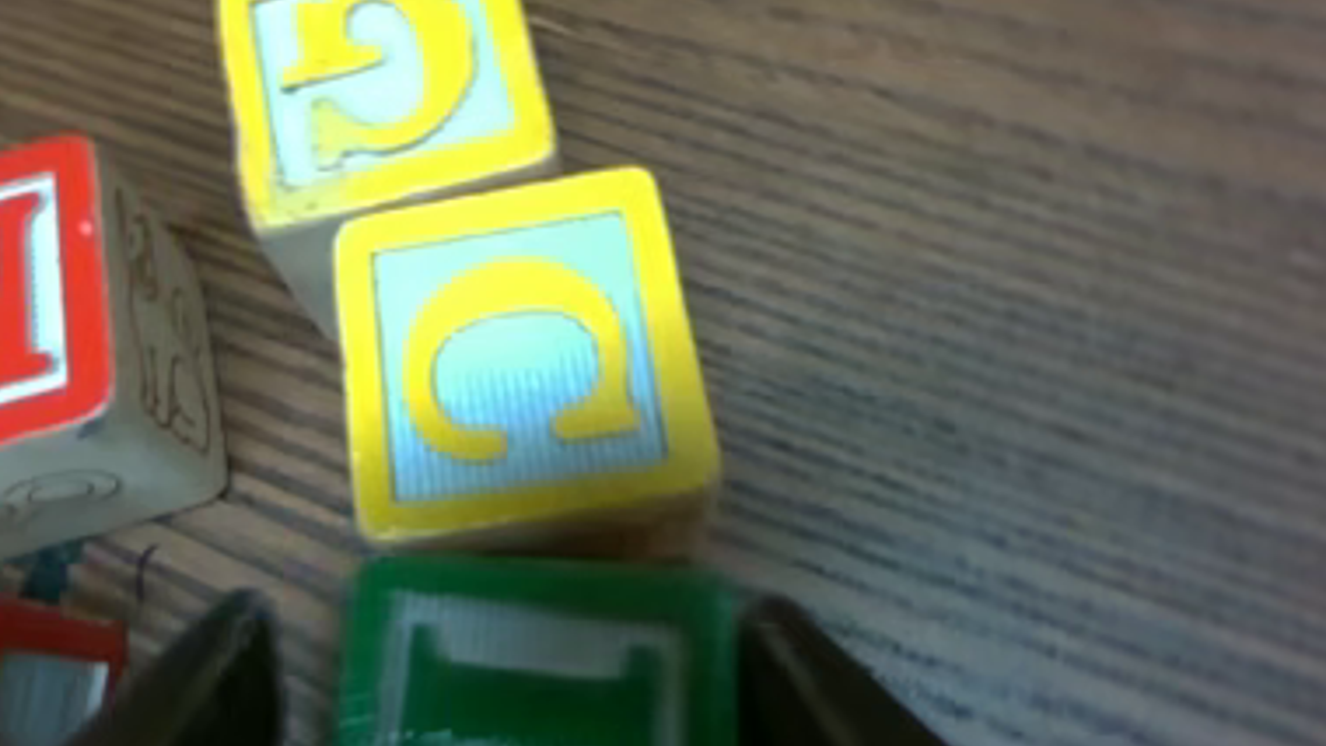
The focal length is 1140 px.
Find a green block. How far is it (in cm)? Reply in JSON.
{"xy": [533, 695], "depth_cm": 8.5}
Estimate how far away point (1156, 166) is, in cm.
12.9
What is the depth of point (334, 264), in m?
0.111
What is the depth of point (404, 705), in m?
0.086
